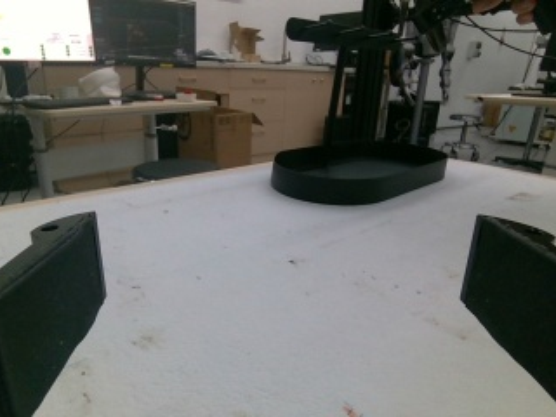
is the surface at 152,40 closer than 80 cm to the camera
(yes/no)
No
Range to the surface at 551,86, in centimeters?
216.1 cm from the camera.
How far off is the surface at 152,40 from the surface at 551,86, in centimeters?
The distance is about 213.2 cm.
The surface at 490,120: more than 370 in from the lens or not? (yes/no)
No
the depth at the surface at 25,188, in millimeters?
The camera is 2268 mm from the surface at 25,188.
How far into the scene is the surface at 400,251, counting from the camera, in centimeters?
32.3 cm from the camera.
